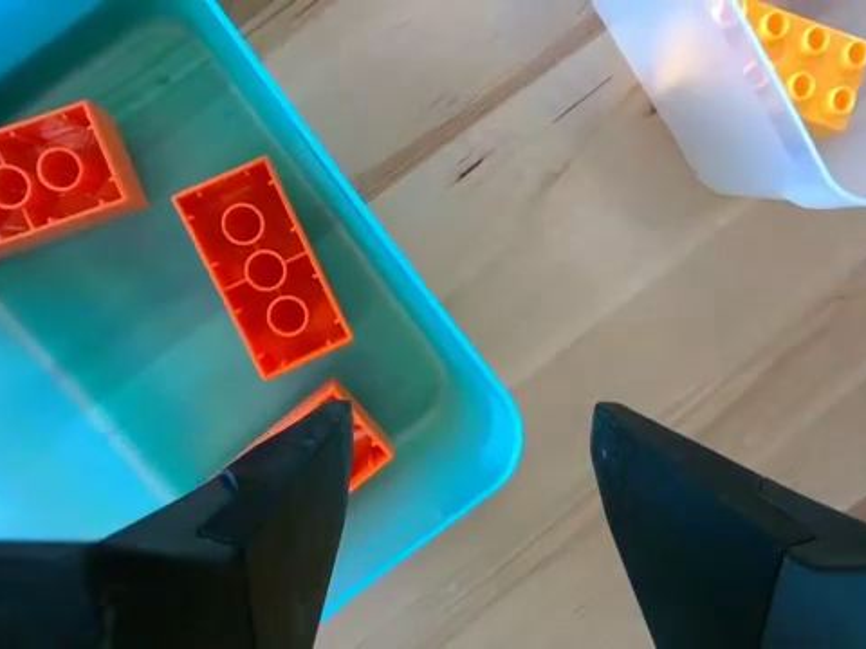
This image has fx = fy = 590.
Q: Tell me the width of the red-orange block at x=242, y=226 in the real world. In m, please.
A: 0.032 m
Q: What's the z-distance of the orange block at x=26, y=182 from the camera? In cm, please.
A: 17.9 cm
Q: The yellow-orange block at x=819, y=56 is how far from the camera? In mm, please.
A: 200 mm
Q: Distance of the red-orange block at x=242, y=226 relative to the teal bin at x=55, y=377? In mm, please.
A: 89 mm
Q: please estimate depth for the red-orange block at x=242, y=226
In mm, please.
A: 185 mm
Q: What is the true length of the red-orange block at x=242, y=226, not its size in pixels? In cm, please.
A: 6.4 cm
